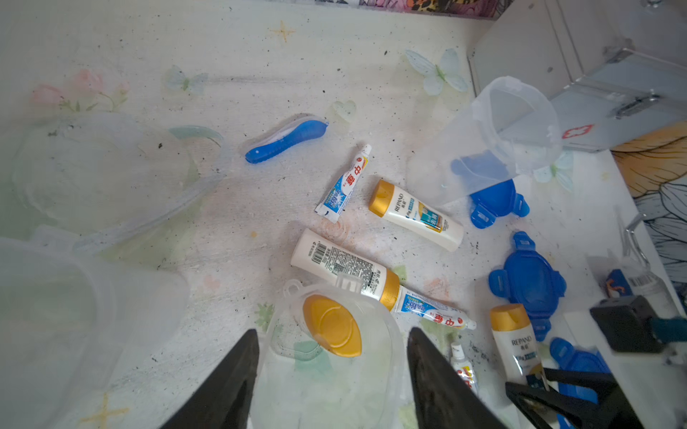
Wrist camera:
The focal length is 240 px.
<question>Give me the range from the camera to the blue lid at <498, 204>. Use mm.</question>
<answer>Close to 338 millimeters.</answer>
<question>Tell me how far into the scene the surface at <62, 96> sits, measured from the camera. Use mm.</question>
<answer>I'd say 245 millimeters.</answer>
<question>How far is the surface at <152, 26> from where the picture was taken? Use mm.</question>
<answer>Roughly 289 millimeters.</answer>
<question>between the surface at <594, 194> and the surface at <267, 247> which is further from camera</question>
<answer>The surface at <594, 194>.</answer>
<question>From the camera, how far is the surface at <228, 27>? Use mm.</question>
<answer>Maybe 315 millimeters.</answer>
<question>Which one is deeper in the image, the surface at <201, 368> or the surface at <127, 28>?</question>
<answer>The surface at <127, 28> is the farther one.</answer>
